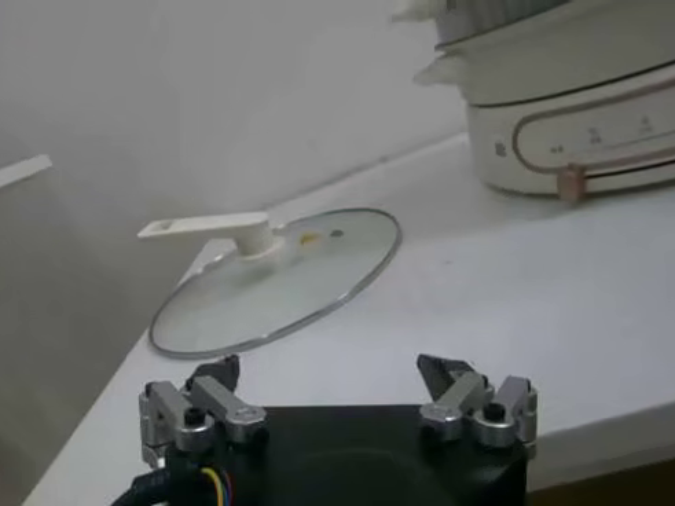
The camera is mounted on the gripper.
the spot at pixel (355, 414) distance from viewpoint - 16.6 centimetres.
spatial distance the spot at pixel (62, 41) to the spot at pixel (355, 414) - 79.0 centimetres.
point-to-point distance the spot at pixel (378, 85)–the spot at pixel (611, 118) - 45.0 centimetres.
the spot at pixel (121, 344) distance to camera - 91.9 centimetres.
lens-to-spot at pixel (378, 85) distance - 73.1 centimetres.
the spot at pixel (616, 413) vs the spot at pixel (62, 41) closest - The spot at pixel (616, 413).
